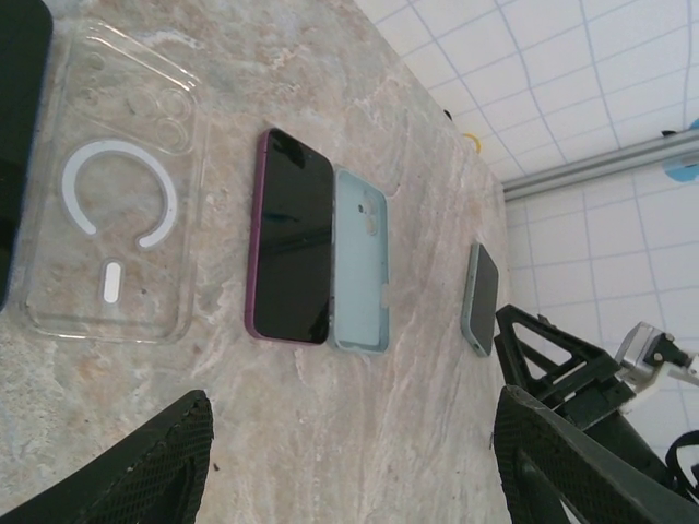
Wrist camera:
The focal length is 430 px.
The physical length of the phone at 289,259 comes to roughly 0.146 m.
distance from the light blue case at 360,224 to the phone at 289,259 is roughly 0.109 m
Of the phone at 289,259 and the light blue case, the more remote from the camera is the light blue case.
